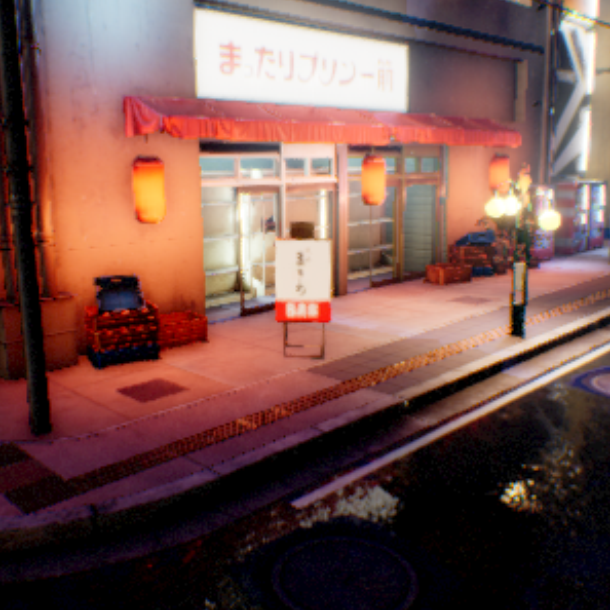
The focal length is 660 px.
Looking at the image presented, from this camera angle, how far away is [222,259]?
13782 mm

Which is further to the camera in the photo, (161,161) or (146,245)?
(146,245)

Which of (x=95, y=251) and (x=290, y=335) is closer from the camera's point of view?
(x=95, y=251)

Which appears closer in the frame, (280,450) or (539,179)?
(280,450)

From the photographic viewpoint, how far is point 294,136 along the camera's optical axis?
35.7 feet

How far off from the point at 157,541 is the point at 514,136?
14.0 meters

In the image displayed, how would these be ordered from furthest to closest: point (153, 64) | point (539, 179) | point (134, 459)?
point (539, 179) > point (153, 64) > point (134, 459)

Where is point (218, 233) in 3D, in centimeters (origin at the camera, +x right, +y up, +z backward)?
(-184, 151, -1360)

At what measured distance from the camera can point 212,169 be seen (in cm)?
1339

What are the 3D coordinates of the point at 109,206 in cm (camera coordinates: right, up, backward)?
(-295, 148, -964)

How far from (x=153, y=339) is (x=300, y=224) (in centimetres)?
268

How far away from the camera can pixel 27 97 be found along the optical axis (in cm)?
828

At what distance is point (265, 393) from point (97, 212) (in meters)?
3.87

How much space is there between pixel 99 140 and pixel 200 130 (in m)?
1.48

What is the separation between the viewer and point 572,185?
63.4ft

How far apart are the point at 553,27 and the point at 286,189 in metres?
10.8

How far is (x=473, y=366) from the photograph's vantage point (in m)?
9.04

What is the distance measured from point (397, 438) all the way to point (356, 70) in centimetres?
895

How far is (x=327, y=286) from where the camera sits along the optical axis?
31.1 ft

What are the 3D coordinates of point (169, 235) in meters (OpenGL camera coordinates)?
(-2.23, 1.13, -10.49)

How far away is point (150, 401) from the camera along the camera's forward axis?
771 centimetres

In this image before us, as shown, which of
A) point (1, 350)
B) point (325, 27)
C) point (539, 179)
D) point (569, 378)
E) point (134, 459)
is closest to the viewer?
point (134, 459)

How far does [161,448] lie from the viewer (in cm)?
639
